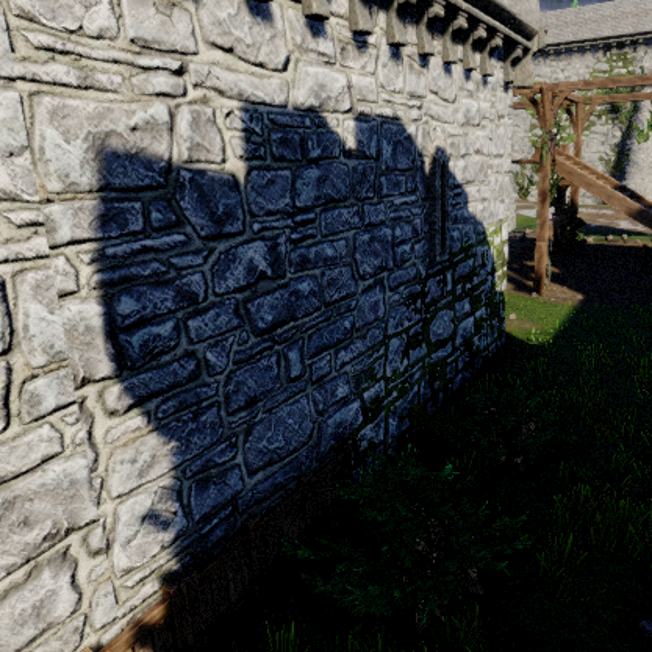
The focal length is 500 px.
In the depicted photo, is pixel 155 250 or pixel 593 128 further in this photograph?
pixel 593 128

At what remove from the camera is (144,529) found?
5580 millimetres

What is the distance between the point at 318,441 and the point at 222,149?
4.40 meters

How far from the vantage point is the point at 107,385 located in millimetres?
4955

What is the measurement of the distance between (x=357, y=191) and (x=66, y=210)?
165 inches

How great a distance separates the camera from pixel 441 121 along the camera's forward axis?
30.3 feet

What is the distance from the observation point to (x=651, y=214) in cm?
1669

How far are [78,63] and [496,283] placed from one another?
1118 centimetres

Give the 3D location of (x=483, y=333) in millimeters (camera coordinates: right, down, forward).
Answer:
(4214, 175, 12875)

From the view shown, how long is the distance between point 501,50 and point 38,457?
12.0 meters

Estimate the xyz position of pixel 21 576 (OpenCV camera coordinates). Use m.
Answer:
(-2.44, 2.01, 4.67)

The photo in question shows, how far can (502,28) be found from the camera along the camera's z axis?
9881mm

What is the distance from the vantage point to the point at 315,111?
21.1 feet

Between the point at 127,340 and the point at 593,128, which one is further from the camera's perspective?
the point at 593,128

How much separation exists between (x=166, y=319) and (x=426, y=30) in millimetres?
6572

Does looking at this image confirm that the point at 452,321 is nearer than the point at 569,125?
Yes

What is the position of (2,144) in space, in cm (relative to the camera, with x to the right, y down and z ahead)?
(-234, -136, 391)

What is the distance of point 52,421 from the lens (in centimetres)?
460

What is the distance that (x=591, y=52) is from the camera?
37.2 metres

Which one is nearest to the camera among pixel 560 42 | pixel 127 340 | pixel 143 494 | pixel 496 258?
pixel 127 340

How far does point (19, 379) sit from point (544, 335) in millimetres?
13833

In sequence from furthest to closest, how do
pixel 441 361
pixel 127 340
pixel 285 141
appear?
pixel 441 361 > pixel 285 141 > pixel 127 340

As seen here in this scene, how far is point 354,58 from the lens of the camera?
22.6 feet
